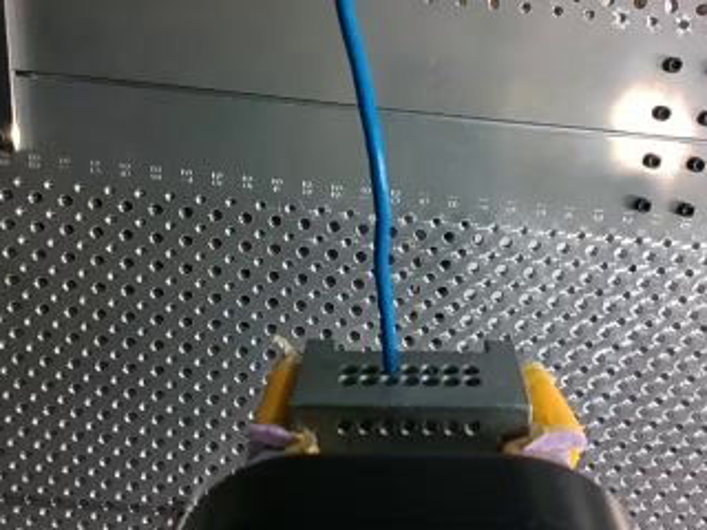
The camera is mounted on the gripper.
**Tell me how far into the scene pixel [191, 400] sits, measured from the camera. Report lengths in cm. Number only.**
50.3

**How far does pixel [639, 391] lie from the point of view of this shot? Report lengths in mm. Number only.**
480

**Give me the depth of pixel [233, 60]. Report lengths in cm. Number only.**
43.2

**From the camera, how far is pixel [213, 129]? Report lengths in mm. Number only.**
445

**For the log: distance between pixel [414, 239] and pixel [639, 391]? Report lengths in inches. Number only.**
8.1

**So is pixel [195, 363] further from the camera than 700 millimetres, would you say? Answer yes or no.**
no

